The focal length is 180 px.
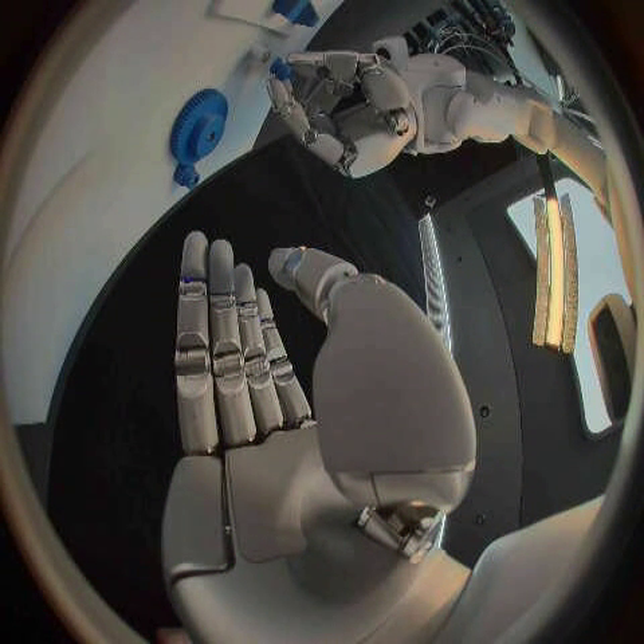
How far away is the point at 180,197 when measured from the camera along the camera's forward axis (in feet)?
0.53

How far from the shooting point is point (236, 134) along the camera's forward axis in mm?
182

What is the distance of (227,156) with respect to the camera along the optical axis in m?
0.20
